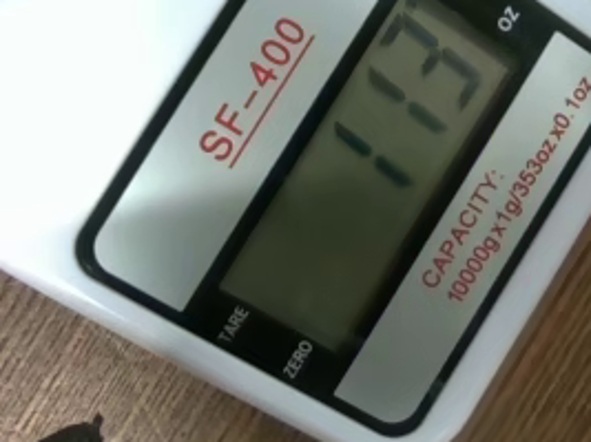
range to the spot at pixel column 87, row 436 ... 9.9 cm
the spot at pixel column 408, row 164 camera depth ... 10.4 cm
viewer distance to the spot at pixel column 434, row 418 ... 10.7 cm
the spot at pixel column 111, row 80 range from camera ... 10.5 cm
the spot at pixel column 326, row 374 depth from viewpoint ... 10.7 cm
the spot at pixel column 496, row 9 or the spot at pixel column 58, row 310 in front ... The spot at pixel column 496, row 9
